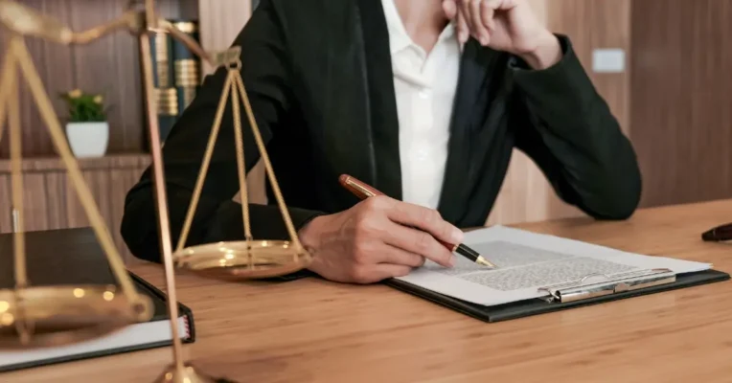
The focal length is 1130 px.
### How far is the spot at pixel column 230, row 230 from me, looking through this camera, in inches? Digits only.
44.1

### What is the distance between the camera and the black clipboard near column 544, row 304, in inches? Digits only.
36.8

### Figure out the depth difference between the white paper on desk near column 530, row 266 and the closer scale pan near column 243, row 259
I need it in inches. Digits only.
8.9

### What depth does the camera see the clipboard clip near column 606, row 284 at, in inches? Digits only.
38.2

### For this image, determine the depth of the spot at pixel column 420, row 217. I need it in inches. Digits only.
40.8

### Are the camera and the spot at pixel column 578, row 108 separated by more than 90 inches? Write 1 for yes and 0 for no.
0

